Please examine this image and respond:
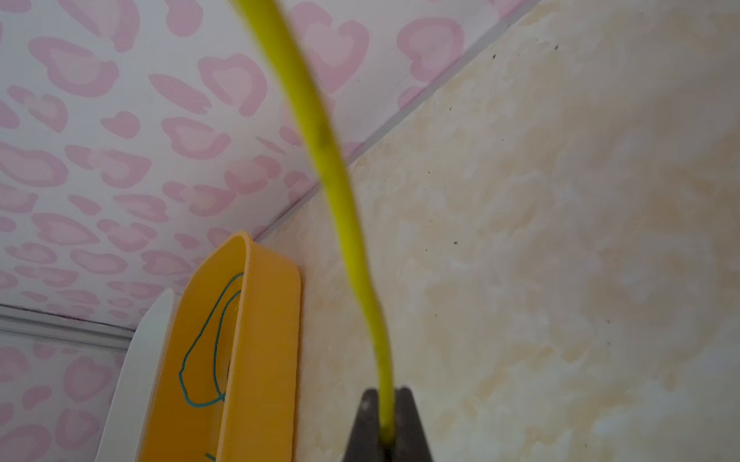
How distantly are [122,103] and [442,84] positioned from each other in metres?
0.305

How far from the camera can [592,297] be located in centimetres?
18.1

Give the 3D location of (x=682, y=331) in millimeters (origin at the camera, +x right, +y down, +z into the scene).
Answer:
(126, 37, 152)

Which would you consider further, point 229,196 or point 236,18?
point 229,196

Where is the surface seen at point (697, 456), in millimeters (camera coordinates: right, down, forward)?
(118, 75, 140)

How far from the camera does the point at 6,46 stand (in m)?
0.317

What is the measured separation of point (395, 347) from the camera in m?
0.265

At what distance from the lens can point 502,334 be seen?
8.24 inches

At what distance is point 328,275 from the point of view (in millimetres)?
352

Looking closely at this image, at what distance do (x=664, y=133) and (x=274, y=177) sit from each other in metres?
0.380

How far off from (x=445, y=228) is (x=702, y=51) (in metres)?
0.164

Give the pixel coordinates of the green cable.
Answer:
(185, 373)

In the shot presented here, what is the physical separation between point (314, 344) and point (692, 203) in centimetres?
27.6

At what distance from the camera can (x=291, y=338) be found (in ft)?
1.114

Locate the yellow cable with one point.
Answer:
(314,117)

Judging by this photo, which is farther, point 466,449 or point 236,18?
point 236,18

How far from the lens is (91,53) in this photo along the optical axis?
0.324m

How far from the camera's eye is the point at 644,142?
0.181m

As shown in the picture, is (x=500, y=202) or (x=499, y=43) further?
(x=499, y=43)
